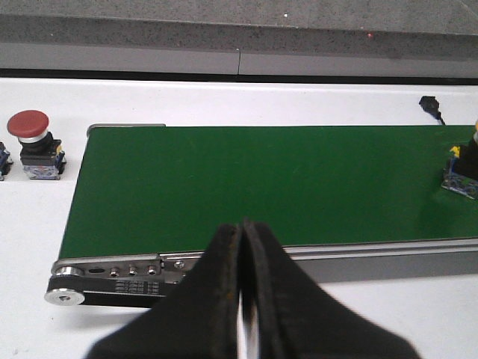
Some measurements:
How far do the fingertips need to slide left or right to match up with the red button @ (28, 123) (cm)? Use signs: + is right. -20.7
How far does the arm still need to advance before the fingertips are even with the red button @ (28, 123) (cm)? 26.8
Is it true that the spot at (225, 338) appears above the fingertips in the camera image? no
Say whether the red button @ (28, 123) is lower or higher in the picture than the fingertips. higher
